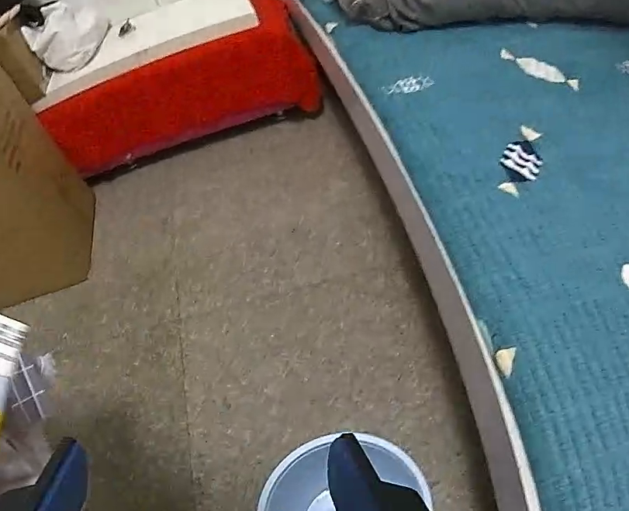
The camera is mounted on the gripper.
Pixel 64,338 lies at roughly 112.3 cm from the camera.
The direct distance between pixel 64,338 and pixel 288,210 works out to 68.7 cm.
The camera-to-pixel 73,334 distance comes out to 112.7 cm.
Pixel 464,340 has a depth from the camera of 62.9 cm.
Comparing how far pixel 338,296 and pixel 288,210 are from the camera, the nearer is pixel 338,296.
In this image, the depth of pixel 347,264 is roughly 113.7 cm.
